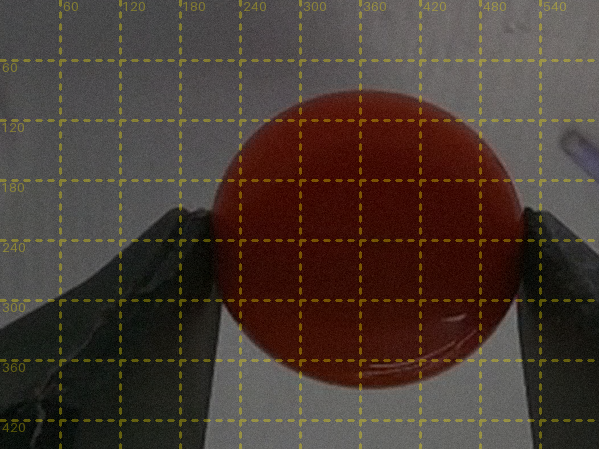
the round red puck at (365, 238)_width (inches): 1.8
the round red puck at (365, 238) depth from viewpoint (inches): 5.2
